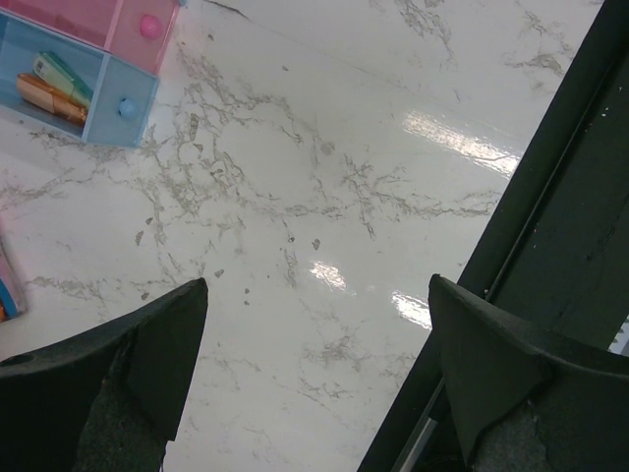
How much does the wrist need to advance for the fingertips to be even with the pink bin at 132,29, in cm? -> About 26 centimetres
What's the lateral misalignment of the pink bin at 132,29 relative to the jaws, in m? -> Left 0.16 metres
